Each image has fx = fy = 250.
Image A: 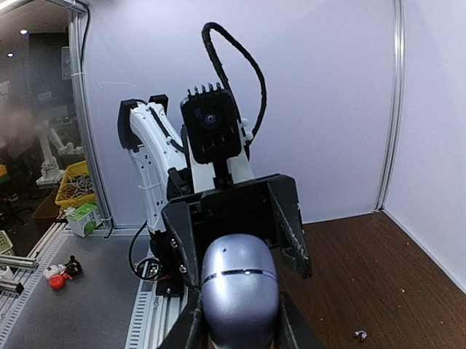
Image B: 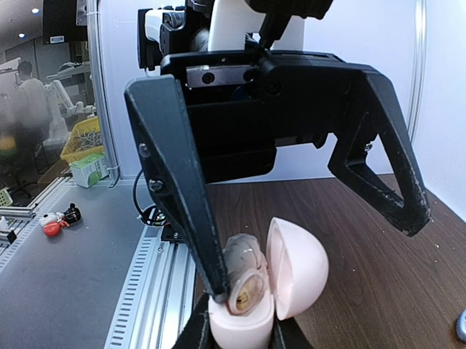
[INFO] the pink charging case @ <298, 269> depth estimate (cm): 6.4
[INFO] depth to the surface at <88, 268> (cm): 40.5
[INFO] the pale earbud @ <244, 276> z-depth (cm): 7.0
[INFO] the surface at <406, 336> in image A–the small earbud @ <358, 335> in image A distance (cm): 11.6
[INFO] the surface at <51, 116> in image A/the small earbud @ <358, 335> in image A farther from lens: surface at <51, 116> in image A
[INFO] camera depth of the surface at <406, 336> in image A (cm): 35.6
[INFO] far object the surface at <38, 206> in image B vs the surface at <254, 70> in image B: surface at <38, 206> in image B
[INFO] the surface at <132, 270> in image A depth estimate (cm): 57.4
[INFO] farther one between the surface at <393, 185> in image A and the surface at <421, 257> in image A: surface at <393, 185> in image A
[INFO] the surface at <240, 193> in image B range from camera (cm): 65.9
